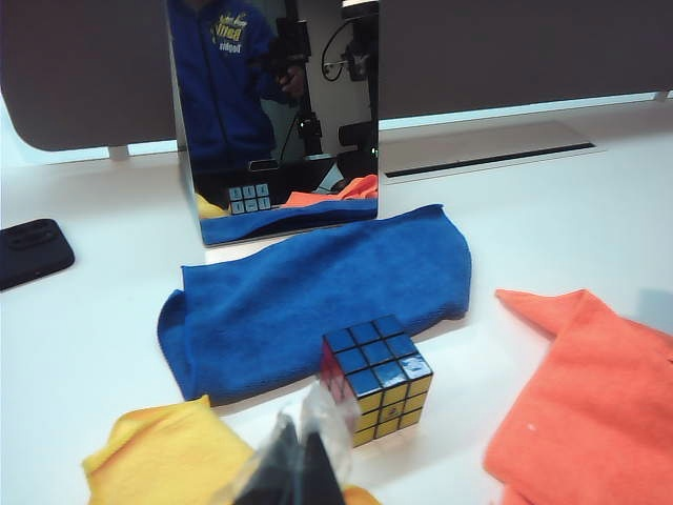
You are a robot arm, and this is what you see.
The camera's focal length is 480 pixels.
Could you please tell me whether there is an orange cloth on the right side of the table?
Yes, there is.
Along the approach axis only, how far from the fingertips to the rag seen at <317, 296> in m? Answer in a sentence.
The approach depth from the fingertips to the rag seen at <317, 296> is about 0.295 metres.
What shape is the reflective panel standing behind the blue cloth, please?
It's roughly rectangular.
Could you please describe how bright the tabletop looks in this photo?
The white tabletop looks very bright, almost washed out in places.
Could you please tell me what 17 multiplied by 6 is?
It is 102.
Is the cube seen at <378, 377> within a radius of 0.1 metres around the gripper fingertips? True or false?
false
